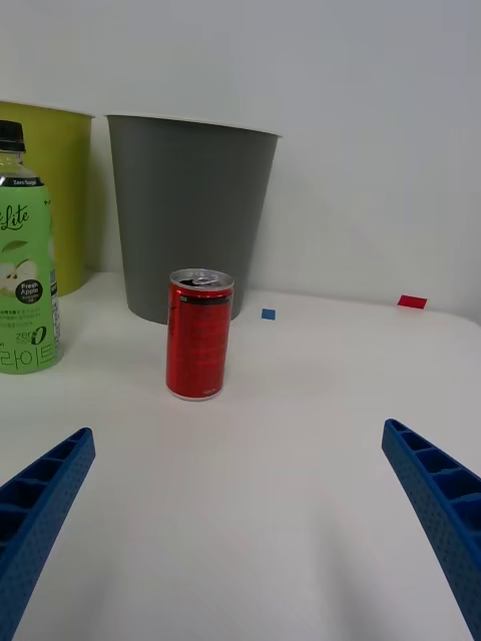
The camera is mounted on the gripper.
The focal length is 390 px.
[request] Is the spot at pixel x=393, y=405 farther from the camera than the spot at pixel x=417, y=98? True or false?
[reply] False
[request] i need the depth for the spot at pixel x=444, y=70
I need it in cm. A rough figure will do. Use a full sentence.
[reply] Looking through the camera, the spot at pixel x=444, y=70 is about 52 centimetres away.
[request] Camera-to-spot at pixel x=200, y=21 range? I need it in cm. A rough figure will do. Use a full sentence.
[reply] The distance between the lens and the spot at pixel x=200, y=21 is 51 centimetres.
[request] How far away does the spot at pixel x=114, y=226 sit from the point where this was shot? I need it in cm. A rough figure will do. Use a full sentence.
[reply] The photo places the spot at pixel x=114, y=226 at a depth of 62 centimetres.
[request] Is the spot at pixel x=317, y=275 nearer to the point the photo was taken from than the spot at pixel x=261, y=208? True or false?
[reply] False
